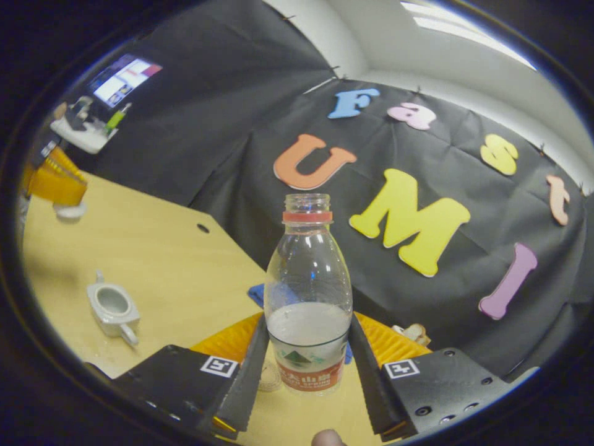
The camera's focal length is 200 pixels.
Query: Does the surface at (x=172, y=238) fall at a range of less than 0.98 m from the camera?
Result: yes
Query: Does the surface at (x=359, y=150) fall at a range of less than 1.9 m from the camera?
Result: yes
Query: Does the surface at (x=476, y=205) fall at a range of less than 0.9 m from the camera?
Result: yes
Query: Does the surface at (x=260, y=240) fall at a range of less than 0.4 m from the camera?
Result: no
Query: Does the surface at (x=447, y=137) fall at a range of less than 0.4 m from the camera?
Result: no
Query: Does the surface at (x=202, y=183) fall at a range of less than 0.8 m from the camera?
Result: no
